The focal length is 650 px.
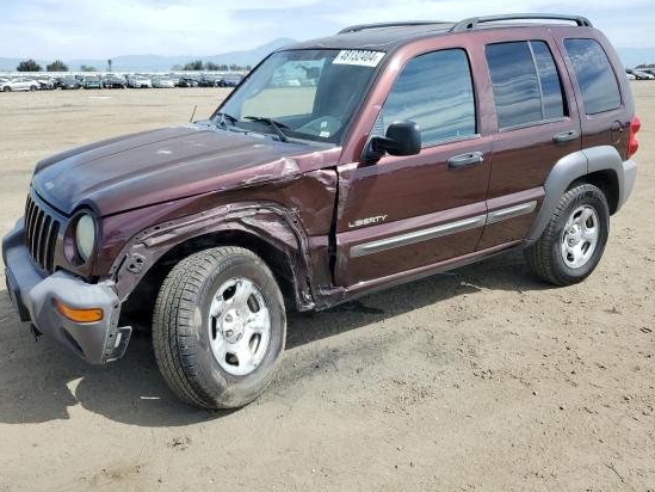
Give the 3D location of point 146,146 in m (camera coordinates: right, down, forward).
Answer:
(-1.15, -0.63, 4.07)

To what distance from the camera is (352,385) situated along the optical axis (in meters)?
3.76

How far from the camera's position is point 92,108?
29.5 meters

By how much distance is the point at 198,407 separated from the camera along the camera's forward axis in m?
3.47

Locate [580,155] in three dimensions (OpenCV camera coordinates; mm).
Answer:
(1918, -684, 4924)

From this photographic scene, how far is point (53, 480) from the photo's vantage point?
9.67 ft

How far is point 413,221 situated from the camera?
4.08 metres

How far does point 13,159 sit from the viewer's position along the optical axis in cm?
1220

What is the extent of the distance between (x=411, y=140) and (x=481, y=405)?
58.9 inches

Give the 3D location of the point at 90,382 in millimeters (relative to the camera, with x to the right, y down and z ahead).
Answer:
(-1387, 798, 3784)

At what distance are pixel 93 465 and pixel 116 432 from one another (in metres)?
0.27

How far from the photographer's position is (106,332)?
3.08 meters

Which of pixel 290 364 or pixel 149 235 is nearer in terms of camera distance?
pixel 149 235

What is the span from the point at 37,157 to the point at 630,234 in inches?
419

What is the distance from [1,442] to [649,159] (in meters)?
11.7

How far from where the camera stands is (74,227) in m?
3.26

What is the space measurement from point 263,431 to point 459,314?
77.3 inches

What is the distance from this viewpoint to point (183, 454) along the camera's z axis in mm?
3135

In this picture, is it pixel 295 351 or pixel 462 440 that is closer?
pixel 462 440

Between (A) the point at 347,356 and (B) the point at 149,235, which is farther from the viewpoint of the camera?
(A) the point at 347,356

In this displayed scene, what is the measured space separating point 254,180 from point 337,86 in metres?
1.09

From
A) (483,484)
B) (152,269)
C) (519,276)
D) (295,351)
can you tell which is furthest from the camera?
(519,276)

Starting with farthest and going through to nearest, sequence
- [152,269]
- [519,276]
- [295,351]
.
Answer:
[519,276], [295,351], [152,269]
